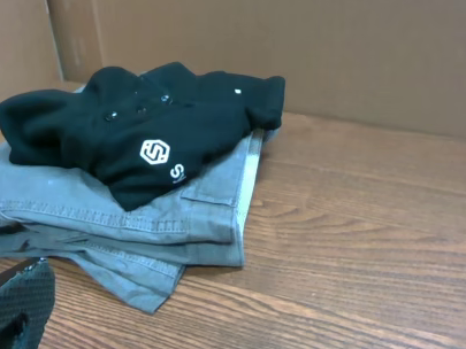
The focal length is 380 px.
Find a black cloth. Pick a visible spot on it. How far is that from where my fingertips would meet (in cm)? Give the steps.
Where the fingertips would meet: pixel (230, 279), depth ~ 9.5 cm
Black cloth: pixel (138, 130), depth ~ 31.2 cm
Forward = object depth - fingertip depth = 31.2 - 9.5 = 21.7 cm
Right of the fingertips ~ -7.9 cm
Down from the fingertips ~ -4.8 cm
Distance = sqrt(forward**2 + right**2 + down**2) = sqrt(21.7**2 + (-7.9)**2 + (-4.8)**2) = 23.6 cm
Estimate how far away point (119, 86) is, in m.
0.386
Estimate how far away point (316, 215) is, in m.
0.393
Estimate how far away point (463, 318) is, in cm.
7.4
